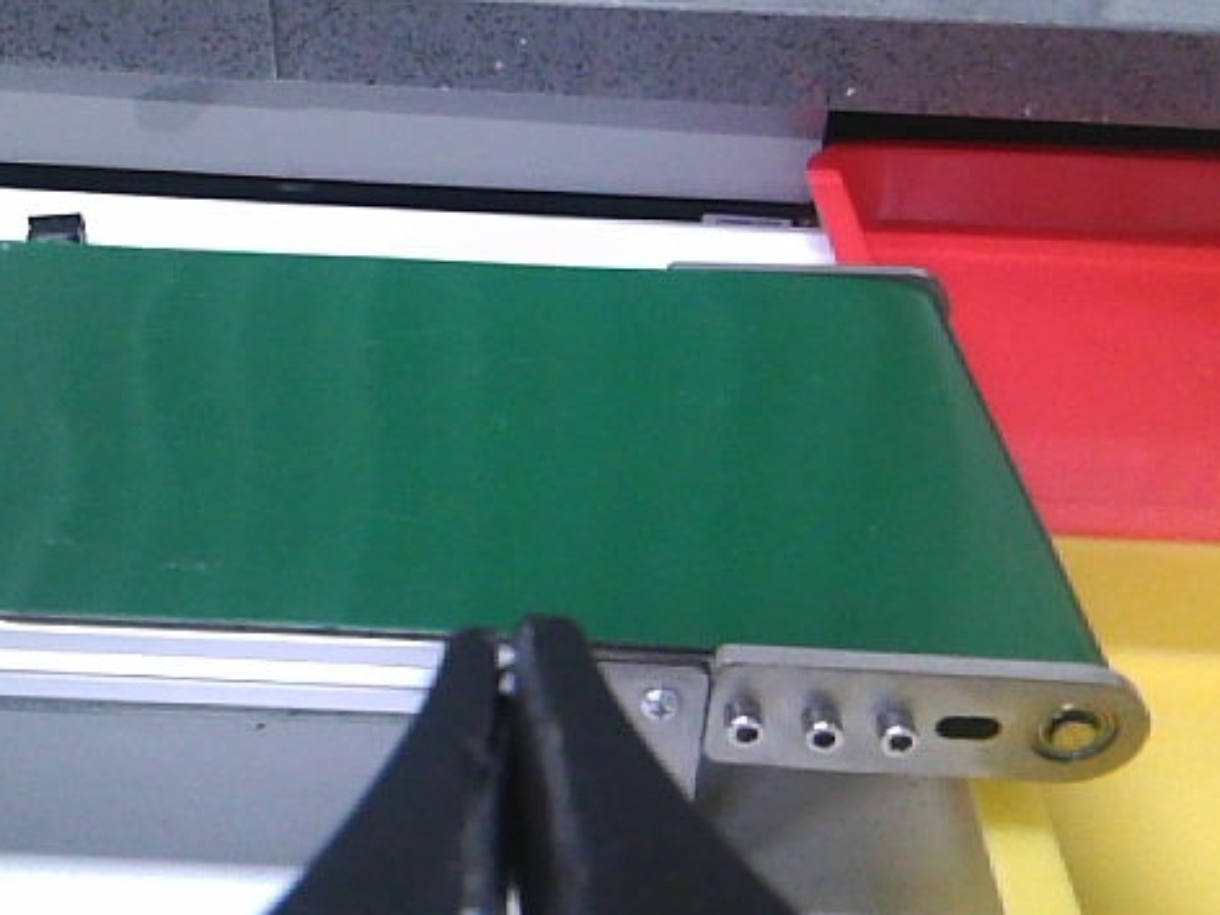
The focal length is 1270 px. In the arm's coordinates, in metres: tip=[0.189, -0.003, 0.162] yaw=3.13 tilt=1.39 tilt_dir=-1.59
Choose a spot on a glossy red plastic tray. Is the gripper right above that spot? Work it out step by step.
Glossy red plastic tray: pixel (1135, 329)
Going straight down, the gripper lands: below the picture
Offset right in the picture: about 0.226 m
Offset up in the picture: about 0.332 m
Picture right, in the arm's axes = (cos(yaw), sin(yaw)) = (cos(3.13), sin(3.13)) = (-1.000, 0.012)
Picture up, in the arm's axes = (-sin(yaw), cos(yaw)) = (-0.012, -1.000)
Move = offset right * picture right + offset up * picture up = 0.226 * (-1.000, 0.012) + 0.332 * (-0.012, -1.000) = (-0.230, -0.329) m
Goal = tip + move = (0.189, -0.003) + (-0.230, -0.329) = (-0.041, -0.332) m
Distance to move = sqrt((-0.230)^2 + (-0.329)^2) = 0.401 m
Lined up (within 0.02 m)? 0.401 >= 0.02, so no
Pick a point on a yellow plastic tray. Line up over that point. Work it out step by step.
Yellow plastic tray: pixel (1213, 797)
Going straight down, the gripper lands: below the picture
Offset right in the picture: about 0.157 m
Offset up in the picture: about 0.121 m
Picture right, in the arm's axes = (cos(yaw), sin(yaw)) = (cos(3.13), sin(3.13)) = (-1.000, 0.012)
Picture up, in the arm's axes = (-sin(yaw), cos(yaw)) = (-0.012, -1.000)
Move = offset right * picture right + offset up * picture up = 0.157 * (-1.000, 0.012) + 0.121 * (-0.012, -1.000) = (-0.158, -0.119) m
Goal = tip + move = (0.189, -0.003) + (-0.158, -0.119) = (0.031, -0.122) m
Distance to move = sqrt((-0.158)^2 + (-0.119)^2) = 0.198 m
Already lined up (within 0.02 m)? 0.198 >= 0.02, so no
